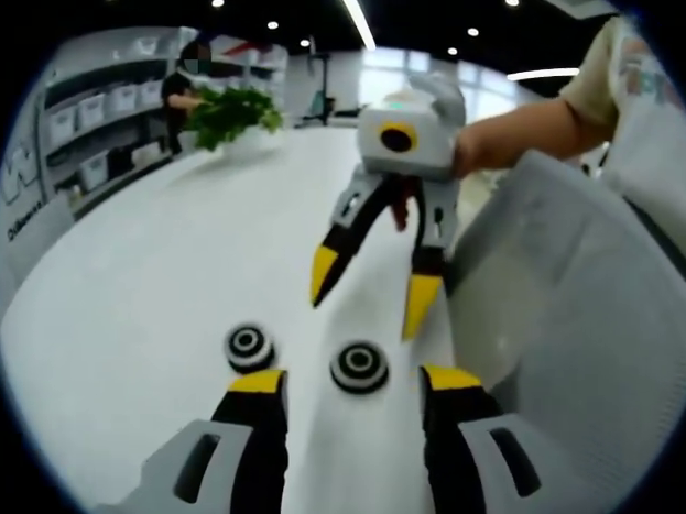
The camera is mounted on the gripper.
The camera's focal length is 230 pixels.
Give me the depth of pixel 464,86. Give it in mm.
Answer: 3417mm
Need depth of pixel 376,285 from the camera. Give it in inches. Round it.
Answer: 10in
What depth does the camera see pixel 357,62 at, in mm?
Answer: 3587mm
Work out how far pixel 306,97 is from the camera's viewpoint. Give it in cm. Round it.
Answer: 401cm
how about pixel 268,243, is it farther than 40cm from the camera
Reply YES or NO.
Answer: NO
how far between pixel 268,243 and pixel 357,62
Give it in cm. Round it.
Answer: 518cm
